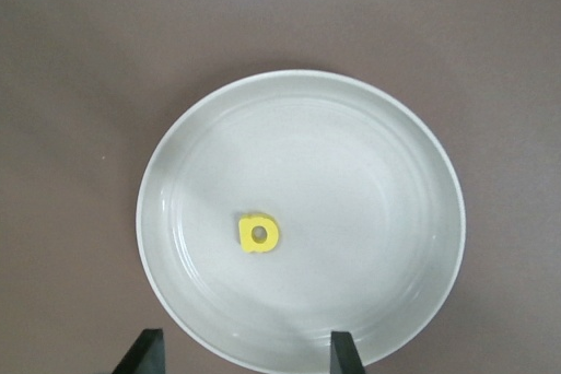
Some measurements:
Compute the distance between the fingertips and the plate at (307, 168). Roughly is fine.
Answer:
5in.
